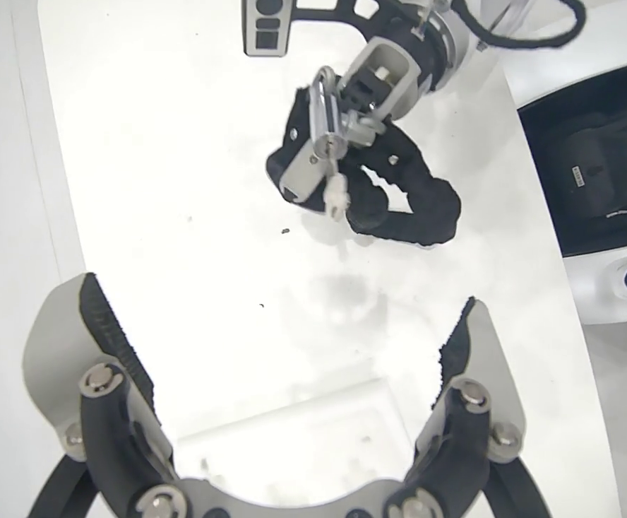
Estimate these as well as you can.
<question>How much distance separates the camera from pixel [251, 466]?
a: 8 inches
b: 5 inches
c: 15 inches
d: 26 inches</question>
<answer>c</answer>
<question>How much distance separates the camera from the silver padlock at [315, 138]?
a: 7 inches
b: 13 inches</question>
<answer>a</answer>
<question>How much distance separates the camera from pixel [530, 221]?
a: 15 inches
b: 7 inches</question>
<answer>a</answer>
